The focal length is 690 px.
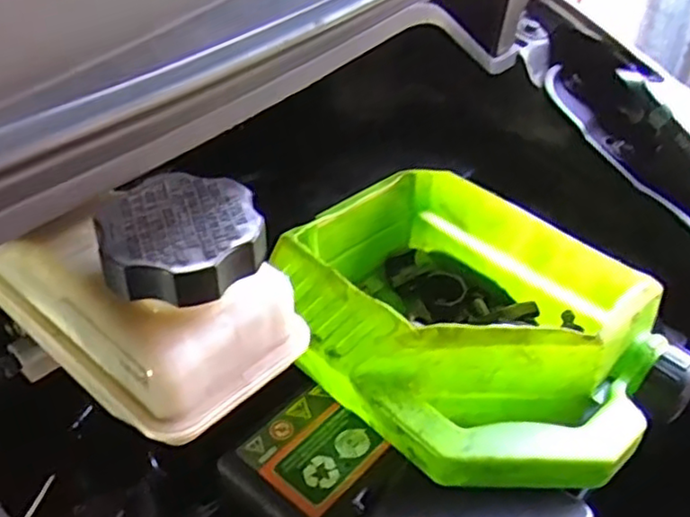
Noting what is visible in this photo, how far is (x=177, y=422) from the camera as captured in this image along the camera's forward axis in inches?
10.13

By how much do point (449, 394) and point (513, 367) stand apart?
0.037 metres

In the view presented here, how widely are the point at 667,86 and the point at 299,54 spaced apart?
34.4cm

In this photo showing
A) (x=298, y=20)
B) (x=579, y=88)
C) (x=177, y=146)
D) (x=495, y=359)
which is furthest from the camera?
(x=579, y=88)

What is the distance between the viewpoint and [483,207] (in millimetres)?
445

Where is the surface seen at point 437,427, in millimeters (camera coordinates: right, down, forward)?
(46, 84, 340)

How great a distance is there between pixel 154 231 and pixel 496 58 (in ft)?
1.239

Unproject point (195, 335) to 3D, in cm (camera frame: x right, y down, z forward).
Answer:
(-5.5, 2.8, 25.2)

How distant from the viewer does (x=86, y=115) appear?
251 mm

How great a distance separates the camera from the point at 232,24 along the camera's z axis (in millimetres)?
324

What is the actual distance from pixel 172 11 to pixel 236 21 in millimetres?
30

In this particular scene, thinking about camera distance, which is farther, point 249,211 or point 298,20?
point 298,20

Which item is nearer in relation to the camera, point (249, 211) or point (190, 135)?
point (249, 211)

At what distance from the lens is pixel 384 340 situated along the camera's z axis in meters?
0.353

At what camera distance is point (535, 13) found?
0.594 metres

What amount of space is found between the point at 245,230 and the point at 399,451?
168 mm

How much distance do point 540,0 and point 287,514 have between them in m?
0.471

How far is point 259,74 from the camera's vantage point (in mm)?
301

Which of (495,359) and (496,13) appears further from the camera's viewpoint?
(496,13)

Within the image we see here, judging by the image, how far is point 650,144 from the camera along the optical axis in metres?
0.529

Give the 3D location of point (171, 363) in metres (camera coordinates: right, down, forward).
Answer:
(-0.063, 0.038, 0.247)

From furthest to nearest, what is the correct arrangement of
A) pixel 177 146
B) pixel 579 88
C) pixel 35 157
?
pixel 579 88
pixel 177 146
pixel 35 157

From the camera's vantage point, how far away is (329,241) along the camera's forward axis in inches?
17.50
